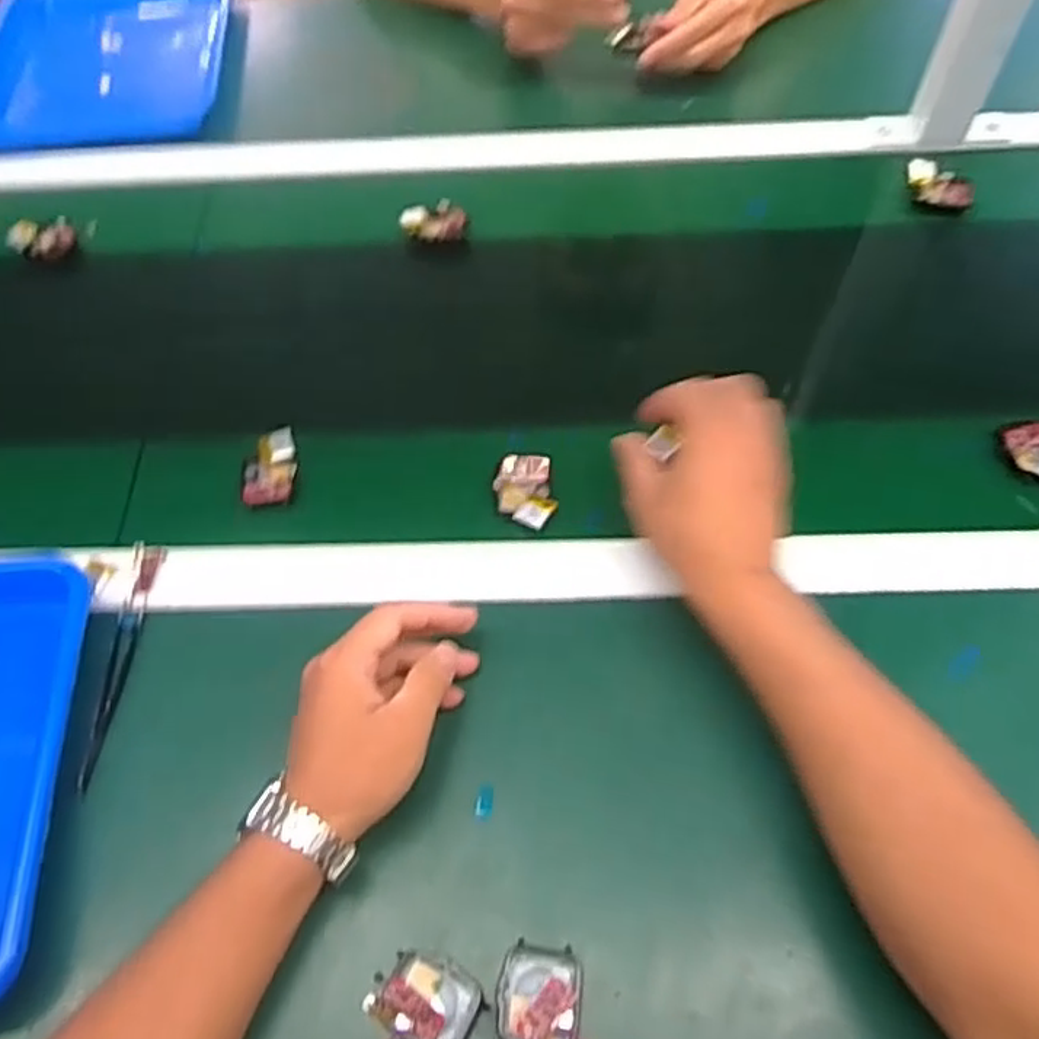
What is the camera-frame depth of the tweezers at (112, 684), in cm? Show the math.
Opposite edges: (150, 548), (84, 793)
True size across the view ≈ 15.2 cm
Size in pixels = sqrt((150 - 84)^2 + (793 - 548)^2) = 254 px
Focal length ≈ 870 px
Depth = focal length * true size / size in pixels = 870 * 15.2 / 254 = 52.1 cm
